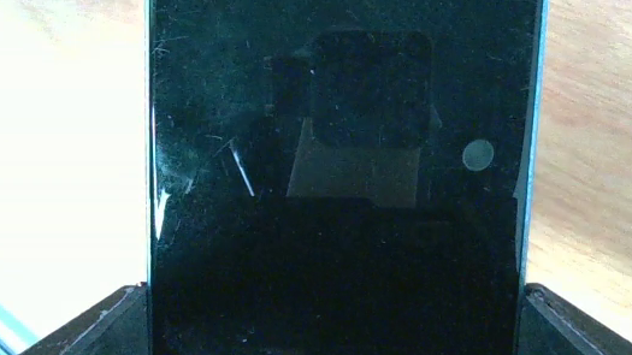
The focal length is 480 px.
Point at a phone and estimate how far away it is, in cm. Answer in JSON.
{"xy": [348, 21], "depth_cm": 8.4}
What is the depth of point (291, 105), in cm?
8.6
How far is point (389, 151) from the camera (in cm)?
8.7
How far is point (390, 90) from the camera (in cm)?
8.5
